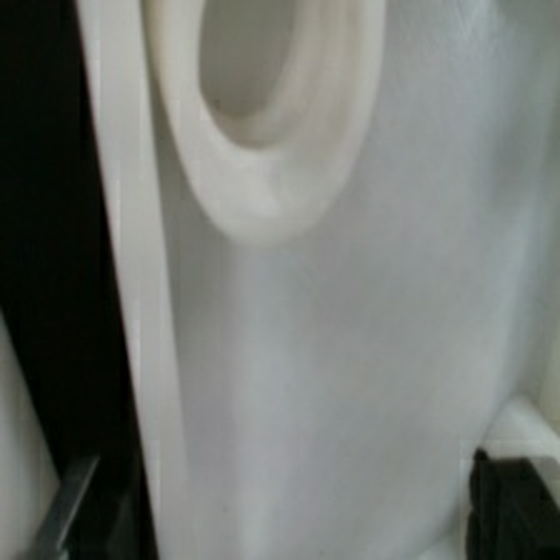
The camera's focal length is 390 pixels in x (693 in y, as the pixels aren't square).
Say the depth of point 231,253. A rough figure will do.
About 9 centimetres
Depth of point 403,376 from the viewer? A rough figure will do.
About 13 centimetres
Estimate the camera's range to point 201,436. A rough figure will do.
About 10 centimetres
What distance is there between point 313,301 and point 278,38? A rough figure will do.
About 4 centimetres
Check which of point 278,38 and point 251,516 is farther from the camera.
Point 251,516
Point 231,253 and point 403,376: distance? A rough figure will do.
About 7 centimetres
